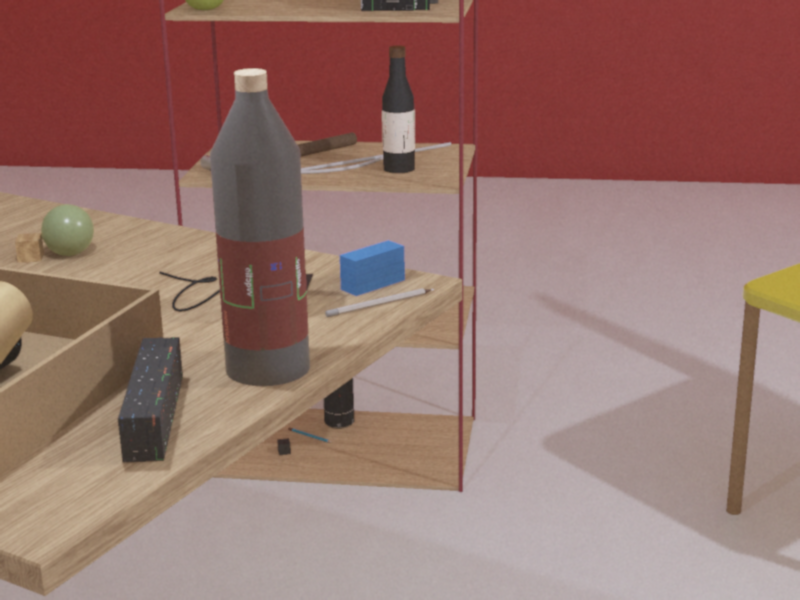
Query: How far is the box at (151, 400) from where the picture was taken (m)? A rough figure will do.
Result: About 1.2 m.
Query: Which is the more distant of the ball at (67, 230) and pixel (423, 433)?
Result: Pixel (423, 433), I'd say.
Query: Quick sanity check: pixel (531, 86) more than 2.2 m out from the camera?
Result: yes
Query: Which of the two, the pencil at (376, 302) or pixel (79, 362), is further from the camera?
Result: The pencil at (376, 302), by depth.
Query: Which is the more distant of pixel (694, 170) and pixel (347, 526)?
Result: pixel (694, 170)
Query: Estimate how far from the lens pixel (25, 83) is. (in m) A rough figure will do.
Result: Depth: 4.7 m.
